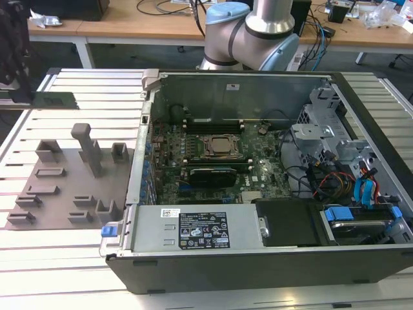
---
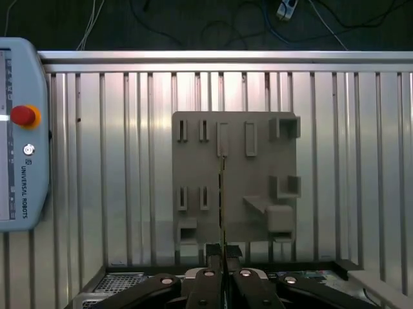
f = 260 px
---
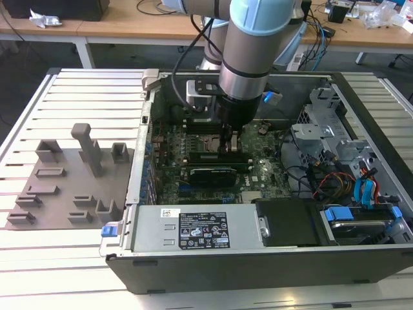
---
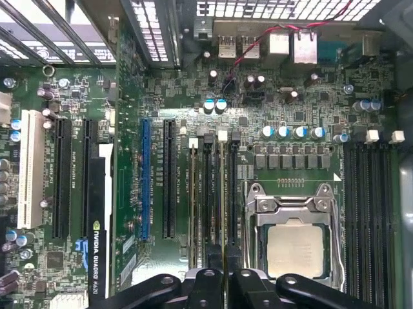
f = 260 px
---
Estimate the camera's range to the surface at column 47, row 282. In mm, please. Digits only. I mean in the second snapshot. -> 417
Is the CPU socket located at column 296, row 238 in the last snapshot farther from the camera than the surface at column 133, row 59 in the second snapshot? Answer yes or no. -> no
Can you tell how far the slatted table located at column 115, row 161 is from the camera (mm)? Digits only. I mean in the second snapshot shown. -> 422
